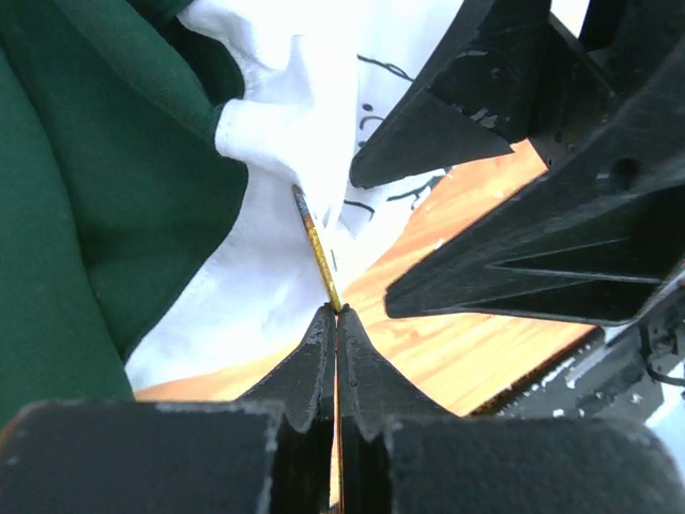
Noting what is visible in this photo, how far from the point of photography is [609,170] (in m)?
0.108

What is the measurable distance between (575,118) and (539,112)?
0.075 feet

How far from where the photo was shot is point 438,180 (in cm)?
27.4

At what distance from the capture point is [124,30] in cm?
14.2

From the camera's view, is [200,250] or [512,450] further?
[200,250]

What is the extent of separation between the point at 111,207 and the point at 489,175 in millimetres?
229

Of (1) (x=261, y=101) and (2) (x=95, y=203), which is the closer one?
(1) (x=261, y=101)

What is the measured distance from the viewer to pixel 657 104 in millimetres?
97

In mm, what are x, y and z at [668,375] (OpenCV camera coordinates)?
(317, 115, 445)

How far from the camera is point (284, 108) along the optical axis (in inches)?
5.24

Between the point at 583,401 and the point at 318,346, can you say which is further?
the point at 583,401

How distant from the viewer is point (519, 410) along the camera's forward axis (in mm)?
347

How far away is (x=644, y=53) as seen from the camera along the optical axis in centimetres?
12.3

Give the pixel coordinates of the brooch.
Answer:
(316,246)

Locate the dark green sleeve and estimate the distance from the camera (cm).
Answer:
(8, 214), 16.8 cm

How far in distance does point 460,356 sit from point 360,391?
0.800ft

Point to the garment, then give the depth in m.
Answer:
(297, 96), 0.134 m

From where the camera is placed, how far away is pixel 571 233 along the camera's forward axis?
0.131 metres

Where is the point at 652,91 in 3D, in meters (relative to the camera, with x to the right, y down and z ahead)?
(0.066, -0.035, 0.098)
